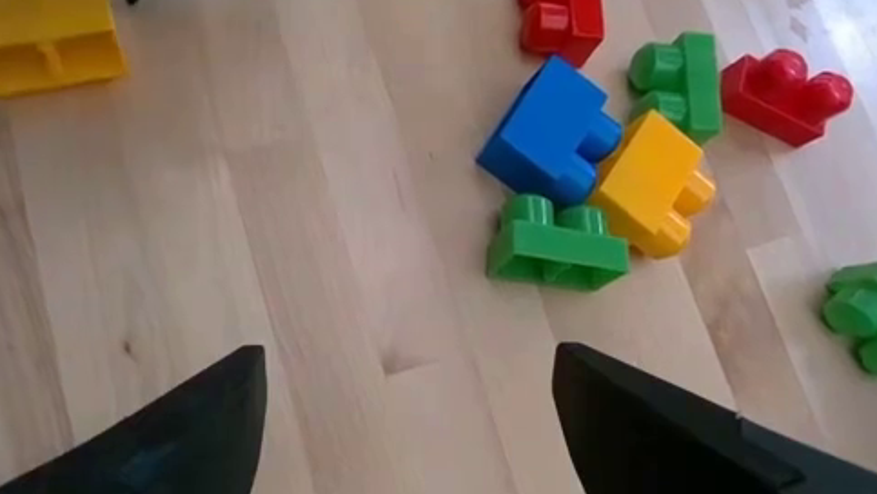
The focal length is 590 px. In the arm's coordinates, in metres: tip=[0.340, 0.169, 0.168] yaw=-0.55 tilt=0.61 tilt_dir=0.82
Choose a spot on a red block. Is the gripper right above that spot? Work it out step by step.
Red block: pixel (785, 102)
Spot straight below the gripper: (335, 401)
Offset right in the image ~ 0.270 m
Offset up in the image ~ 0.177 m
Image right, in the arm's axes = (cos(yaw), sin(yaw)) = (cos(-0.55), sin(-0.55)) = (0.853, -0.523)
Image up, in the arm's axes = (-sin(yaw), cos(yaw)) = (0.523, 0.853)
Move = offset right * image right + offset up * image up = 0.270 * (0.853, -0.523) + 0.177 * (0.523, 0.853) = (0.323, 0.010) m
New position = tip + move = (0.340, 0.169) + (0.323, 0.010) = (0.663, 0.179) m
Distance to move = sqrt(0.323**2 + 0.010**2) = 0.323 m
Lined up (within 0.02 m)? 0.323 >= 0.02, so no
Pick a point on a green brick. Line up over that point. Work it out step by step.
Green brick: pixel (558, 249)
Spot straight below the gripper: (335, 401)
Offset right in the image ~ 0.106 m
Offset up in the image ~ 0.072 m
Image right, in the arm's axes = (cos(yaw), sin(yaw)) = (cos(-0.55), sin(-0.55)) = (0.853, -0.523)
Image up, in the arm's axes = (-sin(yaw), cos(yaw)) = (0.523, 0.853)
Move = offset right * image right + offset up * image up = 0.106 * (0.853, -0.523) + 0.072 * (0.523, 0.853) = (0.128, 0.006) m
New position = tip + move = (0.340, 0.169) + (0.128, 0.006) = (0.468, 0.175) m
Distance to move = sqrt(0.128**2 + 0.006**2) = 0.128 m
Lined up already (within 0.02 m)? 0.128 >= 0.02, so no
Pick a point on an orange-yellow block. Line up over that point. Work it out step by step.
Orange-yellow block: pixel (654, 191)
Spot straight below the gripper: (335, 401)
Offset right in the image ~ 0.165 m
Offset up in the image ~ 0.107 m
Image right, in the arm's axes = (cos(yaw), sin(yaw)) = (cos(-0.55), sin(-0.55)) = (0.853, -0.523)
Image up, in the arm's axes = (-sin(yaw), cos(yaw)) = (0.523, 0.853)
Move = offset right * image right + offset up * image up = 0.165 * (0.853, -0.523) + 0.107 * (0.523, 0.853) = (0.197, 0.005) m
New position = tip + move = (0.340, 0.169) + (0.197, 0.005) = (0.537, 0.174) m
Distance to move = sqrt(0.197**2 + 0.005**2) = 0.197 m
Lined up already (within 0.02 m)? 0.197 >= 0.02, so no
